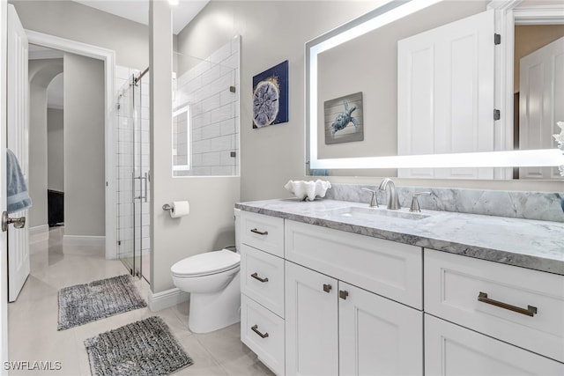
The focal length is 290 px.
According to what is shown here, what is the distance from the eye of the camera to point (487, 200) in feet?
4.04

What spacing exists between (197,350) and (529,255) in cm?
169

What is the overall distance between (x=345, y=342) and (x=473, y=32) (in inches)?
56.0

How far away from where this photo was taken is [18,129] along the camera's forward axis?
2484 mm

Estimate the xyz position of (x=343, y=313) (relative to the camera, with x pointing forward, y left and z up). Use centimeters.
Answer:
(108, -23, -46)

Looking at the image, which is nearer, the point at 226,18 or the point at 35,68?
the point at 226,18

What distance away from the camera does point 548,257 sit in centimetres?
63

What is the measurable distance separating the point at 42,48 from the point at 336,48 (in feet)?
14.0

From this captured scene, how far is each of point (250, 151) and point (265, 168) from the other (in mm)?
273

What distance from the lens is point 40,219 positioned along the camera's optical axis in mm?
4777

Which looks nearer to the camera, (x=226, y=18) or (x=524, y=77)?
(x=524, y=77)

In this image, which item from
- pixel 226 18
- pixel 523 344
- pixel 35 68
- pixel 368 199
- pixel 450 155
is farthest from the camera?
pixel 35 68

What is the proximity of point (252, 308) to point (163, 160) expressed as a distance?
1306mm

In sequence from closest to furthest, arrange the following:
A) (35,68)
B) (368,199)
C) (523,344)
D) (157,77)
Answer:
(523,344), (368,199), (157,77), (35,68)

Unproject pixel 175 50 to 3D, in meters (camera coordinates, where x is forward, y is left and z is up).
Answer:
(3.96, 1.44, 1.87)

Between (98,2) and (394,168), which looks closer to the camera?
(394,168)

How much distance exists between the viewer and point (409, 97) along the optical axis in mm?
1526

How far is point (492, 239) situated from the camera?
0.79 meters

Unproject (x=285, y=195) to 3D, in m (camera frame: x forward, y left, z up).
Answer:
(2.26, -0.03, -0.06)

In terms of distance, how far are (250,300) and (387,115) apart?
1.26 m

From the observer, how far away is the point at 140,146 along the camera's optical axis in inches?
122

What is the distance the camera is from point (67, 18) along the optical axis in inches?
123

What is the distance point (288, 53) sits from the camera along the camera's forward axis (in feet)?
7.16
